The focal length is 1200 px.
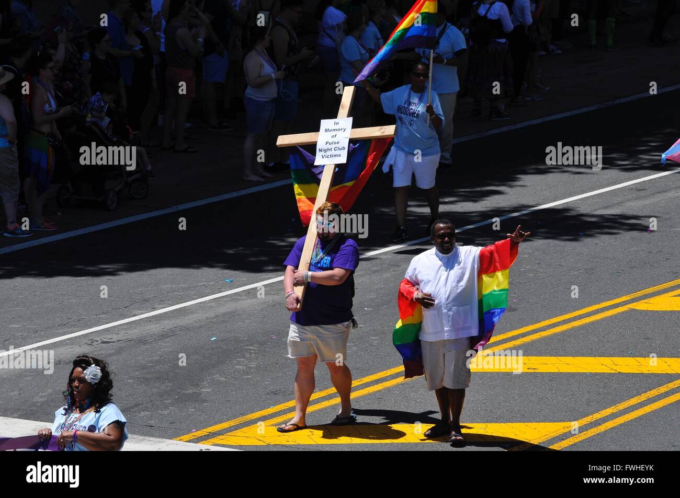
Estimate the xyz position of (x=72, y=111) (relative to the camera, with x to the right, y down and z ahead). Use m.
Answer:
(-3.47, -1.79, 15.54)

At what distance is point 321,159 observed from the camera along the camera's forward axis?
1015cm

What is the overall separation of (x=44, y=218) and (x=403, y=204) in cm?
476

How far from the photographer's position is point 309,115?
68.9 ft

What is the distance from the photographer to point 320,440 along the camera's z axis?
9.19 m

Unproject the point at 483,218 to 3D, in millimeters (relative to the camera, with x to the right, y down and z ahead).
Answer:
(1855, -400, 15531)

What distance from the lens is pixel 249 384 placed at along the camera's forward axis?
34.1 feet

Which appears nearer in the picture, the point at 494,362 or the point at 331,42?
the point at 494,362

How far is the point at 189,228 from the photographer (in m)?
15.4

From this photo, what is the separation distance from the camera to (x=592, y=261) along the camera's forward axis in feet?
45.1

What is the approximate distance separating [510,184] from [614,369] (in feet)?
22.2

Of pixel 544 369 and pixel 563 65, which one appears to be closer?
pixel 544 369

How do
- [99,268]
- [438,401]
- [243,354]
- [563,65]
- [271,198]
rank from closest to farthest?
1. [438,401]
2. [243,354]
3. [99,268]
4. [271,198]
5. [563,65]

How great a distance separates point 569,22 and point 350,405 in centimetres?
2080

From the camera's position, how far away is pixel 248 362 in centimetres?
1088

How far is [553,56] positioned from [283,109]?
9.75 meters

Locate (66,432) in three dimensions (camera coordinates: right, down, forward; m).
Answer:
(-1.68, 1.13, 7.36)

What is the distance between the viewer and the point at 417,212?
630 inches

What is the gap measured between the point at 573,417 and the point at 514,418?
467 mm

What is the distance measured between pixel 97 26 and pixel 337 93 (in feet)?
12.8

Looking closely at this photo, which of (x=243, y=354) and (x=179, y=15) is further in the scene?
(x=179, y=15)

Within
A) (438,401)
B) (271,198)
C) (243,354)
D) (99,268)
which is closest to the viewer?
(438,401)

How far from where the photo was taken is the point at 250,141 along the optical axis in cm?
1736
